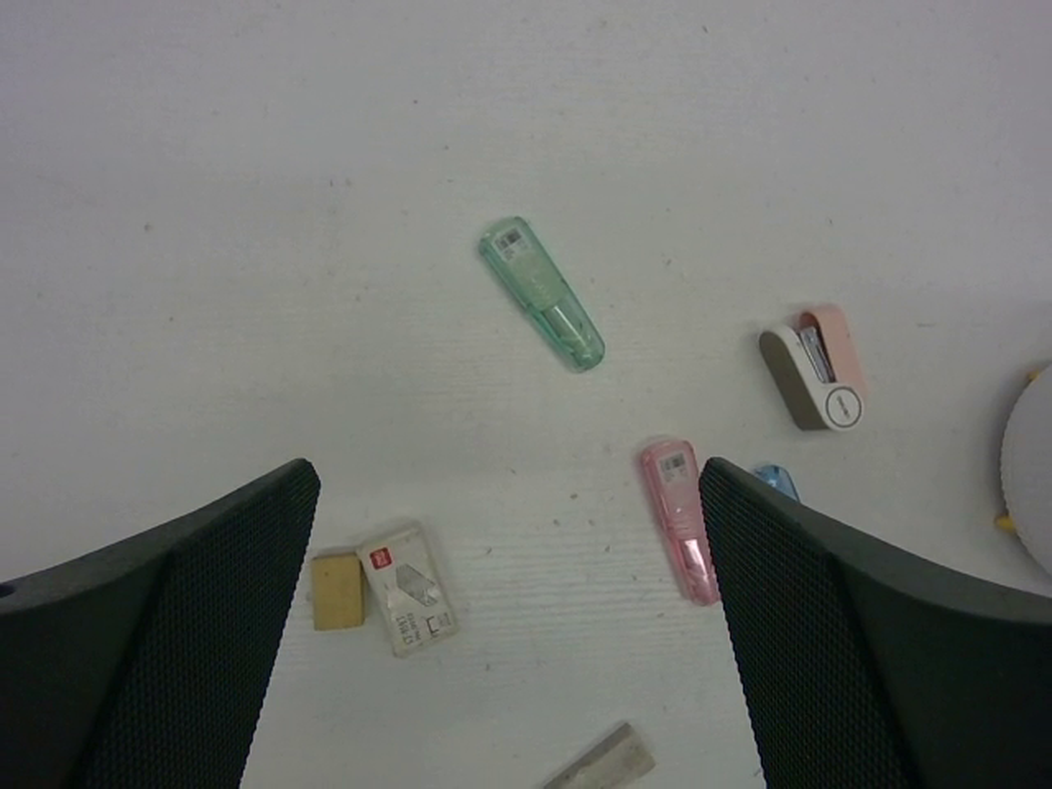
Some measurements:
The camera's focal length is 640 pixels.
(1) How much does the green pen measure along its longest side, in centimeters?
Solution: 8.5
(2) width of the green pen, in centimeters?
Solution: 2.5
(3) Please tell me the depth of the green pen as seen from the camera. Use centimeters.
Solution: 31.4
